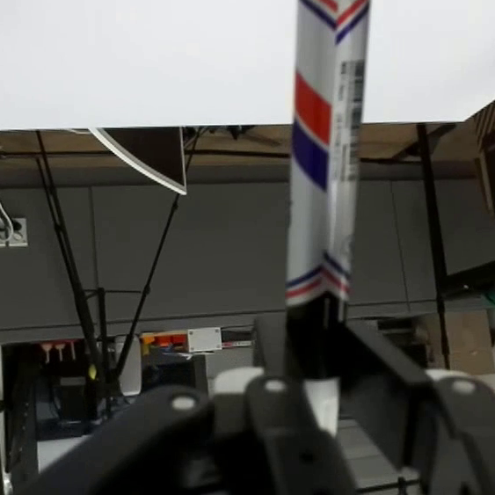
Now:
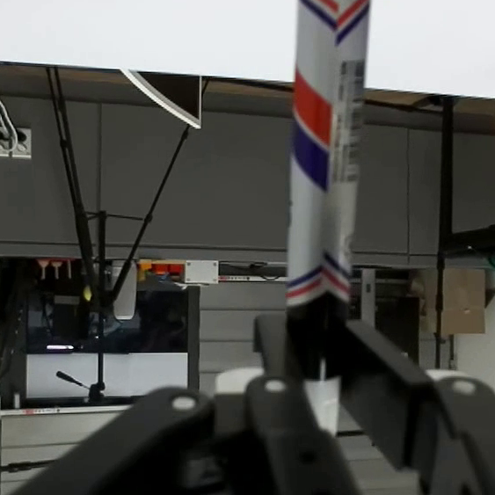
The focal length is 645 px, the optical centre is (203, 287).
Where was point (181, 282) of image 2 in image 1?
[185, 352]
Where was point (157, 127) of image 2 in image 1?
[147, 204]
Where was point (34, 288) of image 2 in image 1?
[40, 374]
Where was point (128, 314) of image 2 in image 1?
[135, 389]
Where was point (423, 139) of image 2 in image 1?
[406, 189]
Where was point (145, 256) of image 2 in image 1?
[147, 329]
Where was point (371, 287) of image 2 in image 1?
hidden
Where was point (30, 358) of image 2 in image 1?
[40, 445]
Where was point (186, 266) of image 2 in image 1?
[189, 336]
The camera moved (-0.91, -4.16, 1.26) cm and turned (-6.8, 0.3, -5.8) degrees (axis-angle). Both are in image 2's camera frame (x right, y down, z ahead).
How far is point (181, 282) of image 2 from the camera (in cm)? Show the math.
In image 1: (185, 352)
Lens distortion: small
Without the rotation = (185, 352) rotated by (6.8, -0.3, 5.8) degrees = (179, 273)
Disparity in y = 273 - 282 = -9 px, too small to triangulate
Depth by eye: about 298.7 cm
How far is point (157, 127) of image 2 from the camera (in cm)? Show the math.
In image 1: (147, 204)
Lens distortion: small
Without the rotation = (147, 204) rotated by (6.8, -0.3, 5.8) degrees = (155, 119)
Disparity in y = 119 - 127 = -8 px, too small to triangulate
Depth by eye: about 276.3 cm
